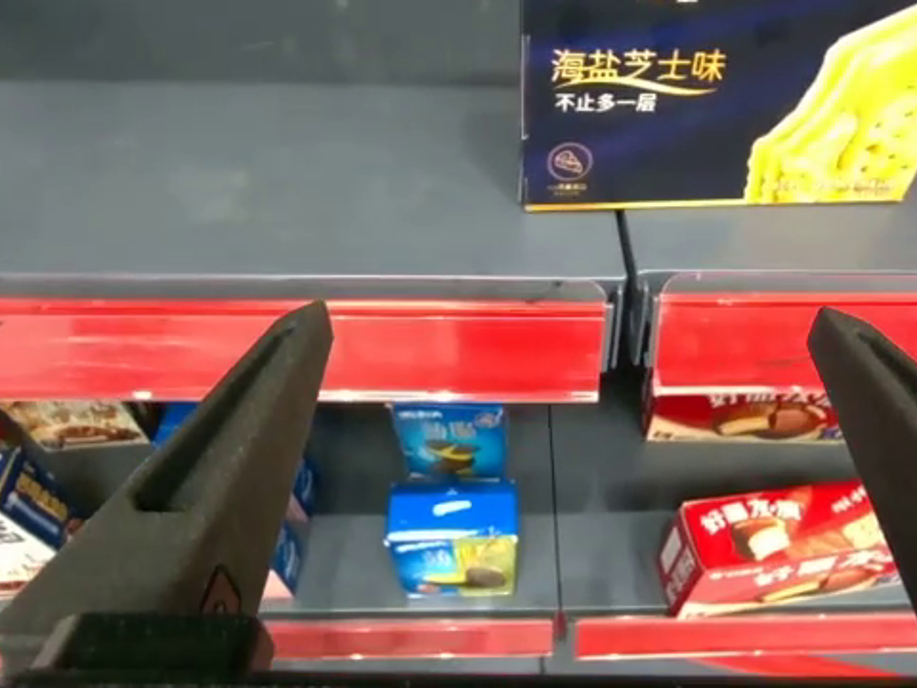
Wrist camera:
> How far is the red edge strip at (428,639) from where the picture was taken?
20.6 inches
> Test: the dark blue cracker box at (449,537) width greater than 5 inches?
No
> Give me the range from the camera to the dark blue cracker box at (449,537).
17.9 inches
